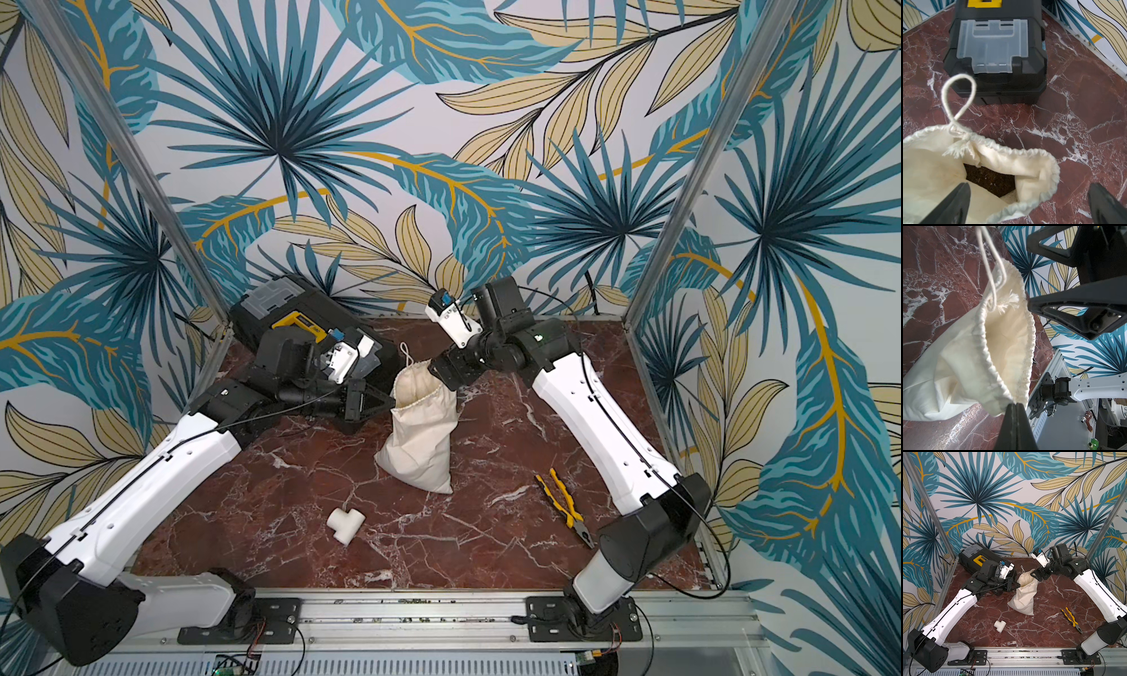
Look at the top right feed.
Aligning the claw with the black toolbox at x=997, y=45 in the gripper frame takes 0.06 m left and 0.06 m up.
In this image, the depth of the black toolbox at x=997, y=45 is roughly 0.27 m.
